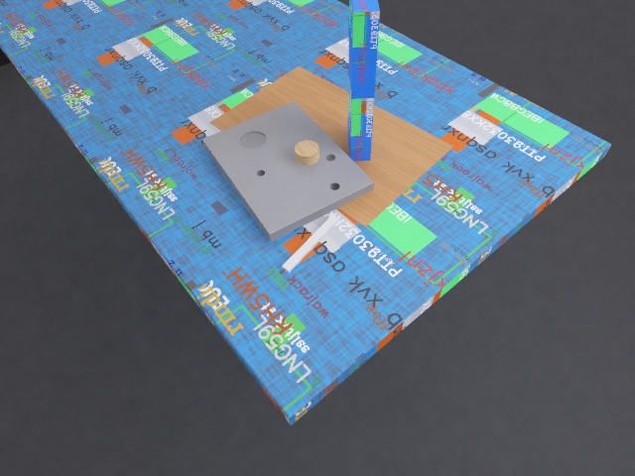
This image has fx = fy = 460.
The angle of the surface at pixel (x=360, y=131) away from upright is 0 degrees.
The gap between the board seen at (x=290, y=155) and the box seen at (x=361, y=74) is 0.5 cm.
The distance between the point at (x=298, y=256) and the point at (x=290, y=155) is 17.0 cm.
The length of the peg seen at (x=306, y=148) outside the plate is 1.7 cm.
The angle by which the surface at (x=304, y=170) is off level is 2 degrees.
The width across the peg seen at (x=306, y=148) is 3.4 cm.
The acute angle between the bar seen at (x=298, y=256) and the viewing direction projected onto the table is 42 degrees.
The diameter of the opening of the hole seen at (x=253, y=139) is 4.0 cm.
